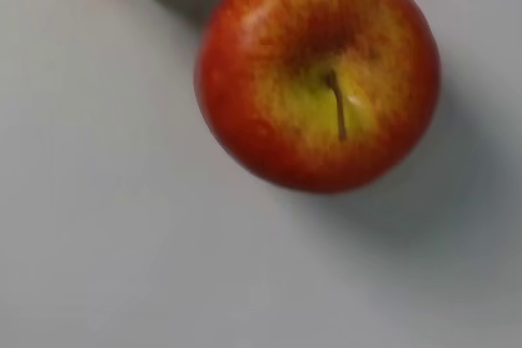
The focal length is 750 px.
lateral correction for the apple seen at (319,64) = right
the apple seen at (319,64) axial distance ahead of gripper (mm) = 110
